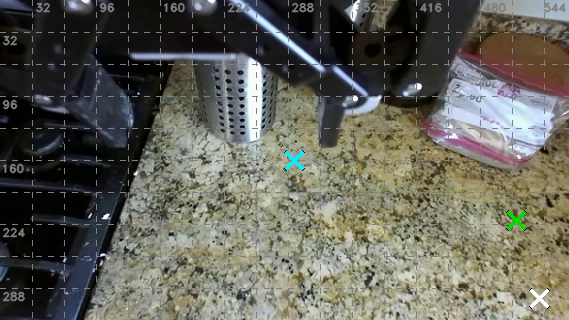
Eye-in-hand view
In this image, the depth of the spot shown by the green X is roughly 52cm.
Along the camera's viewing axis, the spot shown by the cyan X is 54cm out.
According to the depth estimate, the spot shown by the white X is 46cm from the camera.
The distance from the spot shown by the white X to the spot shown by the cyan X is 38cm.
